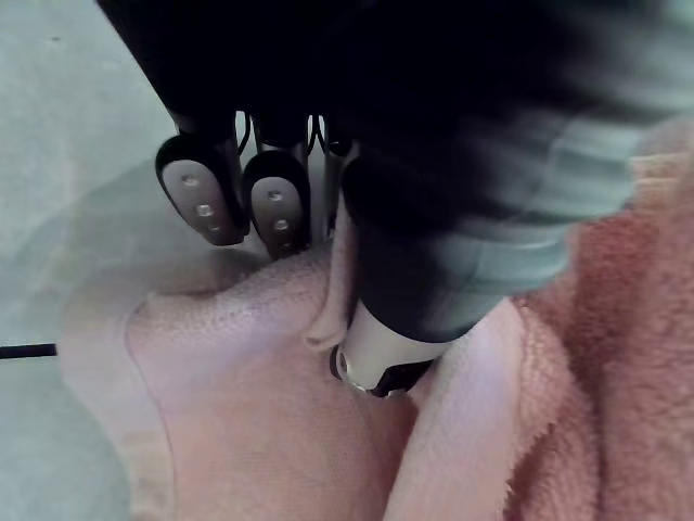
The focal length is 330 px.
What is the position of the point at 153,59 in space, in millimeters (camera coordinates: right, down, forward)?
(-43, -45, 70)

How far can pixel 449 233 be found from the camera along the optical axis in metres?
0.064

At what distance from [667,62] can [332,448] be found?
11.8 centimetres

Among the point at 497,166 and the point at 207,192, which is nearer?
the point at 497,166

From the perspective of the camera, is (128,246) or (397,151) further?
(128,246)

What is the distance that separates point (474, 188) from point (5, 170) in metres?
0.191

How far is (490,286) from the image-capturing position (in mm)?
72

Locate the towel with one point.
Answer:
[248, 411]

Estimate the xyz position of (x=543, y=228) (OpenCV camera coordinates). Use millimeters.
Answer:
(36, -8, 62)

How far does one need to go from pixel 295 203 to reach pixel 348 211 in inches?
1.10

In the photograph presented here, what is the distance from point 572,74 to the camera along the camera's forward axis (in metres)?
0.044

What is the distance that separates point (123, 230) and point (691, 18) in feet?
0.568

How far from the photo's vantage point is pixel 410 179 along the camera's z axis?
0.062m

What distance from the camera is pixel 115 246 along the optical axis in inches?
5.42

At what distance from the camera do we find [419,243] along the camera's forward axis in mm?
66

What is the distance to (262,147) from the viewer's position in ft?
0.329

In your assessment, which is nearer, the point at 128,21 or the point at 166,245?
the point at 128,21

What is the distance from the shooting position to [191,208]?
0.104 meters
